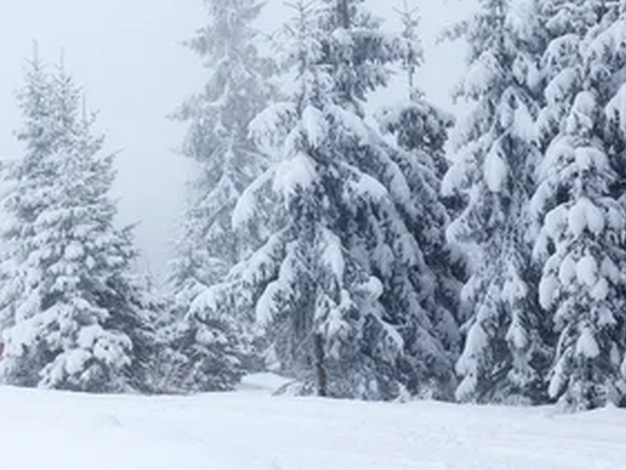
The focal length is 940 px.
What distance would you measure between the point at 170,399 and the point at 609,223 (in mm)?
9690

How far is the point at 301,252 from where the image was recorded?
22.5 m

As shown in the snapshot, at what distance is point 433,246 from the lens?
2434 centimetres

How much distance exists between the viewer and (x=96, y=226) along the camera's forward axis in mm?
26399

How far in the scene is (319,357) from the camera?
2294 centimetres

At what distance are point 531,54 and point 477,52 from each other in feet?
4.06

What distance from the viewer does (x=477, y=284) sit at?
22443 millimetres

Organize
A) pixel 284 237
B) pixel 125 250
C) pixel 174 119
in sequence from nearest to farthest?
pixel 284 237 → pixel 125 250 → pixel 174 119

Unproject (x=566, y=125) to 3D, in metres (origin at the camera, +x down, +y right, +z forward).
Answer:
(-2.23, 5.19, 19.22)

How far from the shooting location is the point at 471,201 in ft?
71.9

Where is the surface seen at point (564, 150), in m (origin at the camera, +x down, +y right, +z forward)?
(-1.73, 5.13, 19.22)

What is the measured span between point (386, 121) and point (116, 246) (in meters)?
8.53

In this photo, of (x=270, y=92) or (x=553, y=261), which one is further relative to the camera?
(x=270, y=92)

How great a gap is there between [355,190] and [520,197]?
3.79 meters

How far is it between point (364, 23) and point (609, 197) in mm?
7663

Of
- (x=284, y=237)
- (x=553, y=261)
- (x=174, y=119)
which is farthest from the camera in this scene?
(x=174, y=119)

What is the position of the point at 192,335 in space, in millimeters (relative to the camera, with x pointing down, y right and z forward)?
(3141, -3795, 29952)

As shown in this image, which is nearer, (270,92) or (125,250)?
(125,250)

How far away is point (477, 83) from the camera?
21.2 metres

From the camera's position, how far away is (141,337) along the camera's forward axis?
2802 centimetres

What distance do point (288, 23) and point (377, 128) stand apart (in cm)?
380

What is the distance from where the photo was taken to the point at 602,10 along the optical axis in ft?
65.6

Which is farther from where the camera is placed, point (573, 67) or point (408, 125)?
point (408, 125)
